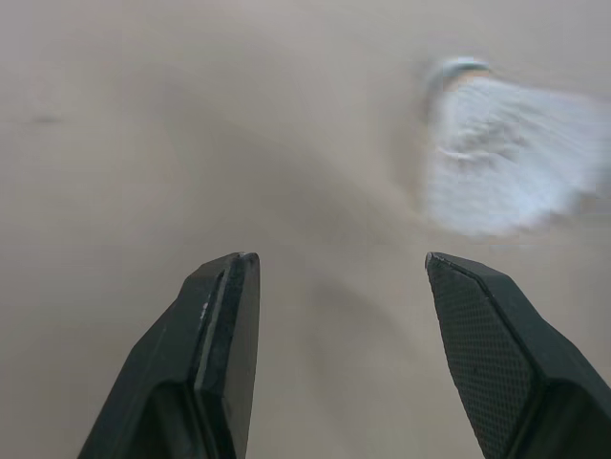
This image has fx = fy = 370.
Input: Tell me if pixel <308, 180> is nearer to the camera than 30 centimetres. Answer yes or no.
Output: yes
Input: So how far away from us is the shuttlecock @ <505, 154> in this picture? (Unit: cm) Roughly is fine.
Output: 17 centimetres
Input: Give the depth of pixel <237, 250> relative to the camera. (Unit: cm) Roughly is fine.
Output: 11 centimetres
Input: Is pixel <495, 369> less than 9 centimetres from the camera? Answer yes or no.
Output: yes
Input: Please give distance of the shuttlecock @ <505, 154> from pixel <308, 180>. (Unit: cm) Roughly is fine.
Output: 10 centimetres
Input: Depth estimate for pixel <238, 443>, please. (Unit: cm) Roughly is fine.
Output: 7 centimetres
